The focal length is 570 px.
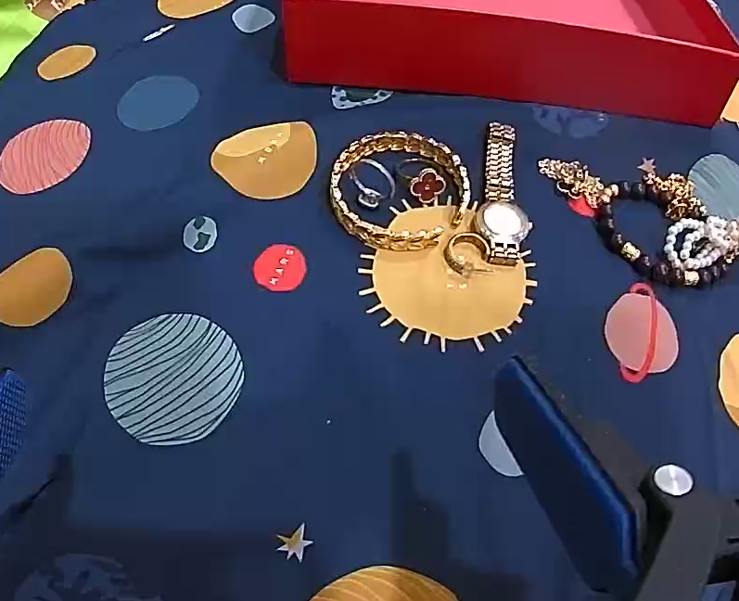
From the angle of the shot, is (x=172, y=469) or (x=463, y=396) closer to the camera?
(x=172, y=469)

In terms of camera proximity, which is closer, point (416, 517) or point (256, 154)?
point (416, 517)

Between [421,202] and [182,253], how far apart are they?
0.328ft

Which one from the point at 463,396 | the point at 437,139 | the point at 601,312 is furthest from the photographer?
the point at 437,139

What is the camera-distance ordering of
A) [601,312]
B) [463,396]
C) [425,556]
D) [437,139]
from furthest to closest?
[437,139] → [601,312] → [463,396] → [425,556]

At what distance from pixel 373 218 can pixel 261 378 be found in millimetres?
81

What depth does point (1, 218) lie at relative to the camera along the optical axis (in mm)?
210

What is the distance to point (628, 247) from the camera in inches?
8.95

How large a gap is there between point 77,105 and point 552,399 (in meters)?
0.262

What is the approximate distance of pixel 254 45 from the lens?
0.281 m

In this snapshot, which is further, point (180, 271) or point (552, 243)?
point (552, 243)

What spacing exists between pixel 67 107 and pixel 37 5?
0.132 metres

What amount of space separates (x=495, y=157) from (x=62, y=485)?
8.63 inches

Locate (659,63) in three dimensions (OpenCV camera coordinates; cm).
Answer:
(15.0, -10.7, 24.0)

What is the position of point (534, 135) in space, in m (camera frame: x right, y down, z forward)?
(0.081, -0.075, 0.258)

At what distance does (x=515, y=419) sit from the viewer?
0.378ft

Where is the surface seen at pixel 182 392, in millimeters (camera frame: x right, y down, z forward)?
(-62, 32, 184)

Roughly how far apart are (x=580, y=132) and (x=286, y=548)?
0.223m

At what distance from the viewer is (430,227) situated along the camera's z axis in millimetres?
231

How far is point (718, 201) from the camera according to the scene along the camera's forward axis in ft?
0.824

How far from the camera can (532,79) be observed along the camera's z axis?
0.255 m

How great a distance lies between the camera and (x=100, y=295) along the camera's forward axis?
0.647ft

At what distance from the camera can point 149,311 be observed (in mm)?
197
